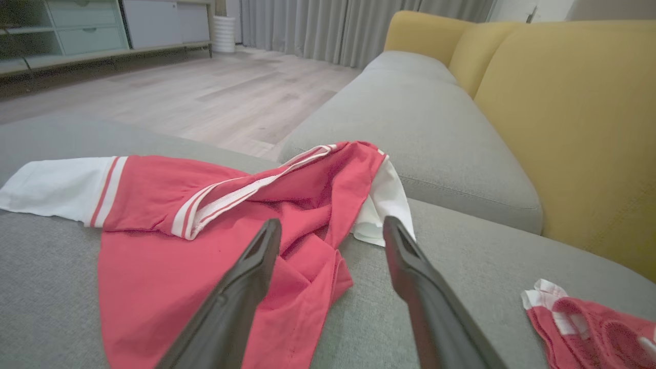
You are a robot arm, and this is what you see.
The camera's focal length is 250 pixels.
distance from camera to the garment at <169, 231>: 22.0 cm
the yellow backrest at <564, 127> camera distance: 52.4 cm
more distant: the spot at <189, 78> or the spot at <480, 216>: the spot at <189, 78>
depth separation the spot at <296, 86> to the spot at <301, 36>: 114.5 cm
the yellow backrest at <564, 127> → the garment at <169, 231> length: 74.0 cm
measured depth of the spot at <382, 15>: 292.3 cm
